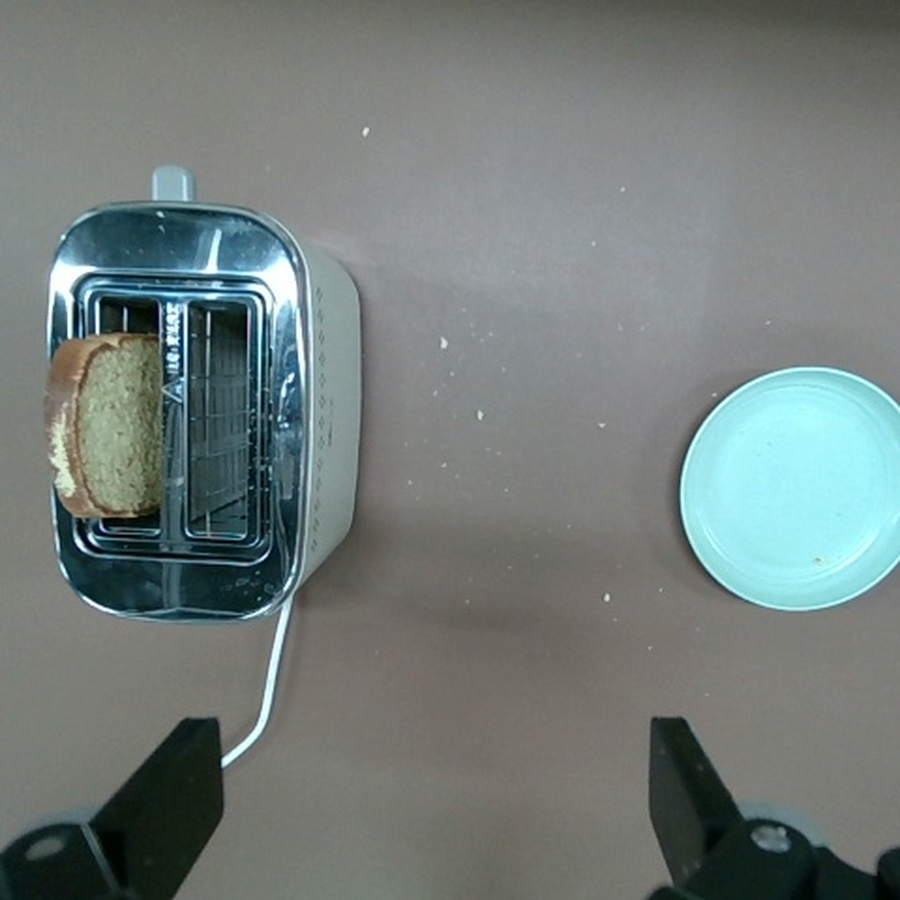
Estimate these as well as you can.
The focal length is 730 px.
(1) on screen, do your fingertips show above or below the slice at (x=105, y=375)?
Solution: below
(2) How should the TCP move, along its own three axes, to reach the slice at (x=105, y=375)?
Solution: left 0.198 meters, up 0.087 meters, forward 0.240 meters
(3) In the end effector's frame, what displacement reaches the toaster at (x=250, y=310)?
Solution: left 0.123 meters, up 0.124 meters, forward 0.259 meters
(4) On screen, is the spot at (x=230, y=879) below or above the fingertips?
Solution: below
